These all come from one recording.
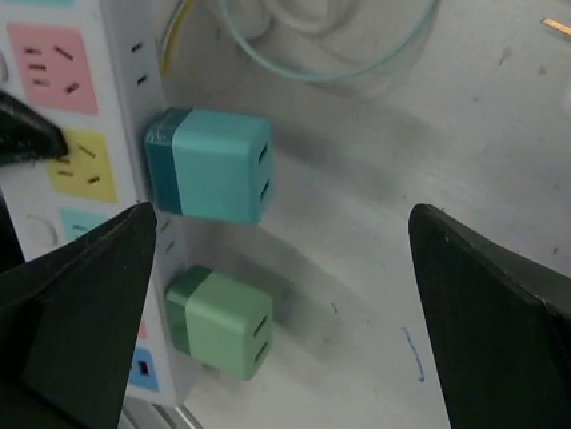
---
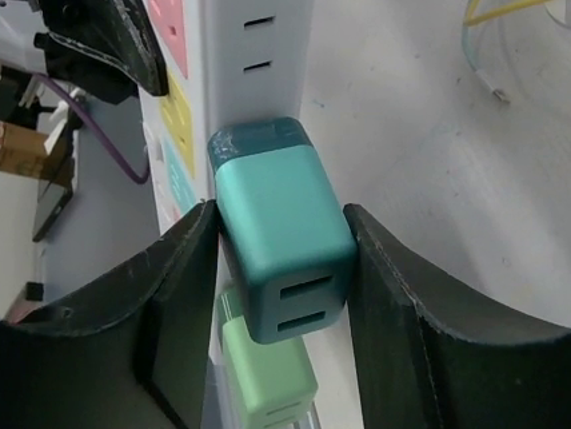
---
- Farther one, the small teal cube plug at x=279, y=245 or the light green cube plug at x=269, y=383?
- the light green cube plug
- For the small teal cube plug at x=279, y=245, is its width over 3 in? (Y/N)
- N
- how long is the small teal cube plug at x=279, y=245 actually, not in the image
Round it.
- around 2 in
